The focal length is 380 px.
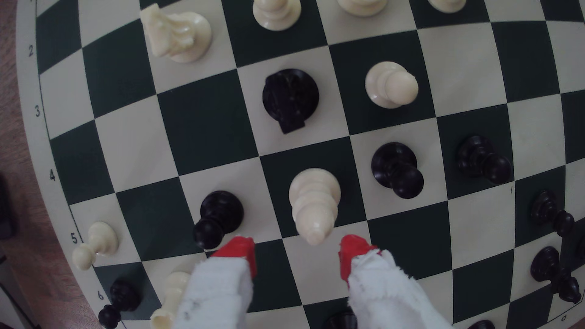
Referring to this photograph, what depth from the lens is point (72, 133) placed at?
0.490 ft

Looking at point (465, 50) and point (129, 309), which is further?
point (129, 309)

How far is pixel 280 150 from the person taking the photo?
150 millimetres

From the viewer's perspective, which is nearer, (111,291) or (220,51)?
(220,51)

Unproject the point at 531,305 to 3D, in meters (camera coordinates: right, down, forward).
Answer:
(0.134, 0.080, 0.171)

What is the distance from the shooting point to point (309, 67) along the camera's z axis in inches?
5.56

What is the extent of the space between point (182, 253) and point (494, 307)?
0.546 ft

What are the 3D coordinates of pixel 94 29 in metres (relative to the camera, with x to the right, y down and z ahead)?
(-0.100, -0.067, 0.136)

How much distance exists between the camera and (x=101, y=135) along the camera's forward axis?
15.0 centimetres

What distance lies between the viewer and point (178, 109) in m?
0.146

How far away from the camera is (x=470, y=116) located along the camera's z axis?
14.5cm

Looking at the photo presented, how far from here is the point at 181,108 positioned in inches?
5.75

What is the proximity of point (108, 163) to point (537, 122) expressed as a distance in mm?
203

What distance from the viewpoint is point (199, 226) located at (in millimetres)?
132

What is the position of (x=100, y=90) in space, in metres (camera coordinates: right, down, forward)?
(-0.095, -0.037, 0.144)

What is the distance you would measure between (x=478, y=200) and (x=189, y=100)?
0.435 feet

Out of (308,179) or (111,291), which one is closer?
(308,179)

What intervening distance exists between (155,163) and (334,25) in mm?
95

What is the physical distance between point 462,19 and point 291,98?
8.4cm

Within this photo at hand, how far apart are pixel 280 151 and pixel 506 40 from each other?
112mm

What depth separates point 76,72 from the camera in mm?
141
